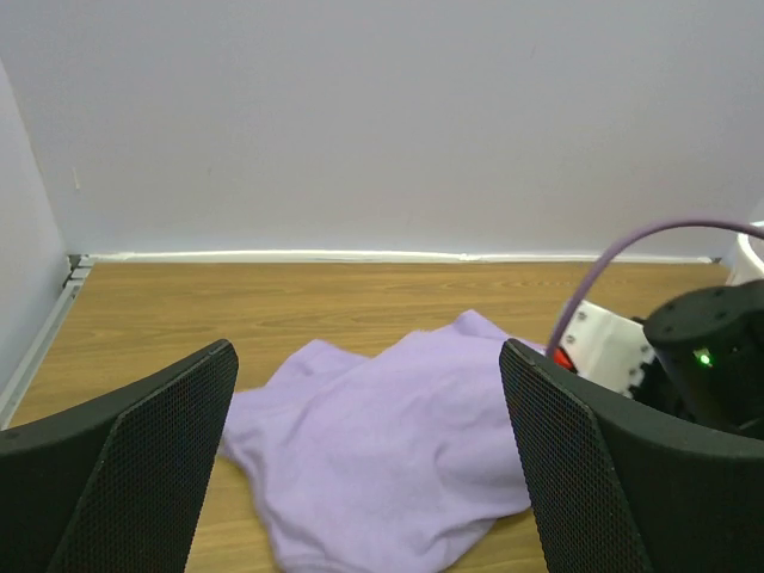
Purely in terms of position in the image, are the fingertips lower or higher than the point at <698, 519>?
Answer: higher
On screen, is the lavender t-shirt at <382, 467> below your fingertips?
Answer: yes
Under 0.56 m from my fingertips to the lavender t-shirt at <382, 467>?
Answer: yes
